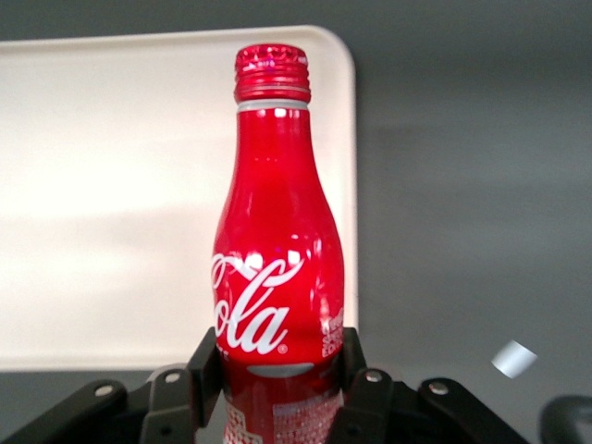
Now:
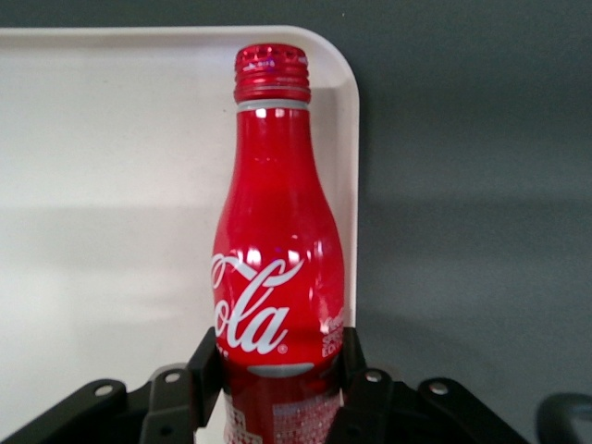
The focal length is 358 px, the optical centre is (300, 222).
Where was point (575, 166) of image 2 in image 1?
[488, 110]
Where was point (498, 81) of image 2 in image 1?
[436, 56]
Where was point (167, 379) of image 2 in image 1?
on the gripper
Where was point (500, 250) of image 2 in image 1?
[441, 167]
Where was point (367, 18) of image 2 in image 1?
[349, 18]
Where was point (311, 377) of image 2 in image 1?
moved
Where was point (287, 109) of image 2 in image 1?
moved
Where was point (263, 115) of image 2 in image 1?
moved
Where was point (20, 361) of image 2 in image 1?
[136, 252]
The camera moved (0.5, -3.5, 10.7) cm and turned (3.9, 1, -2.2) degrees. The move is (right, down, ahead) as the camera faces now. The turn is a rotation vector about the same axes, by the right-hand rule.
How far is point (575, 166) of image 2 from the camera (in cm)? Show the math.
Same point in image 1: (488, 110)
Lens distortion: small
With the camera's turn undone = (488, 110) rotated by (-3.9, -1, 2.2) degrees = (480, 144)
Shift in x = 480 − 575 = -95 px
Pixels from centre = 480 − 300 = 180 px
Depth = (focal length × move right − pixels from centre × move ahead) / shift = (358 × 0.5 − 180 × 10.7) / (-95) = (179 − 1926) / (-95) = -1747 / (-95) = 18.4 cm
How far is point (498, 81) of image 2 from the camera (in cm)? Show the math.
Same point in image 1: (436, 56)
Lens distortion: small
With the camera's turn undone = (436, 56) rotated by (-3.9, -1, 2.2) degrees = (431, 91)
Shift in x = 431 − 498 = -67 px
Pixels from centre = 431 − 300 = 131 px
Depth = (focal length × move right − pixels from centre × move ahead) / shift = (358 × 0.5 − 131 × 10.7) / (-67) = (179 − 1401.7) / (-67) = -1222.7 / (-67) = 18.2 cm
